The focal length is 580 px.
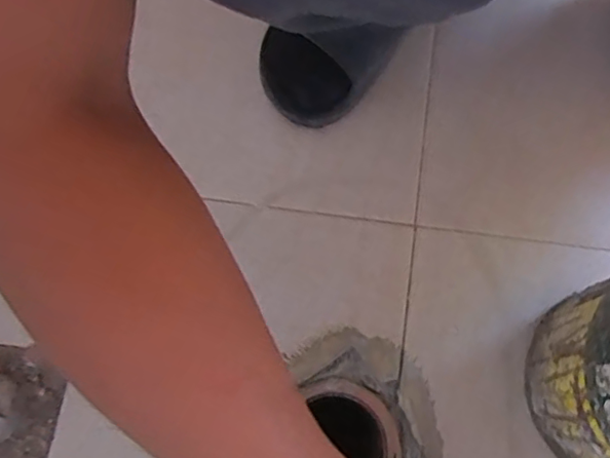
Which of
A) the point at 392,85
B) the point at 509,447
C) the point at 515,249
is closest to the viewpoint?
the point at 509,447

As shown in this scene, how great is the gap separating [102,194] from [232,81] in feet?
1.139

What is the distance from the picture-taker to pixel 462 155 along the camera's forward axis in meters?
0.531

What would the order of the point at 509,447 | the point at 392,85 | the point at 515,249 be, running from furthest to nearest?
the point at 392,85 > the point at 515,249 > the point at 509,447

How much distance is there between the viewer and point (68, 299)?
24.2 centimetres

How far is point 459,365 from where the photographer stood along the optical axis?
1.551 feet

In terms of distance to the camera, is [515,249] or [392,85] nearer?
[515,249]

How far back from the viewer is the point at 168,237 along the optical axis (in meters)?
0.253

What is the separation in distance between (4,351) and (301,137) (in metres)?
0.315

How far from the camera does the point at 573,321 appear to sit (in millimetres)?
388

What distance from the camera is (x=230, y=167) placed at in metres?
0.542

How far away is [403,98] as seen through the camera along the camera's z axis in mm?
550

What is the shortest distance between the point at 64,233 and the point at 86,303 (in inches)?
1.17

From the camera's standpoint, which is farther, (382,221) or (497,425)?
(382,221)

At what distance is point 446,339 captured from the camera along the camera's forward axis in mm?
480

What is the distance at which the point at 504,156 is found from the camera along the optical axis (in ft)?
1.726

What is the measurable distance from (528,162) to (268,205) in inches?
9.59

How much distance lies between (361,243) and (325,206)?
0.048 m

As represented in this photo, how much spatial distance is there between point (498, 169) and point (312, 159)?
17.1cm

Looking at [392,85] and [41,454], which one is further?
[392,85]

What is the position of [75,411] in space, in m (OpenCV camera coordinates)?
(-0.183, 0.148, 0.488)

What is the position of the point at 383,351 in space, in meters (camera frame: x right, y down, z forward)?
(0.067, 0.104, 0.483)

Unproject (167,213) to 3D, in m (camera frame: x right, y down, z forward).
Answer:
(-0.056, -0.006, 0.254)
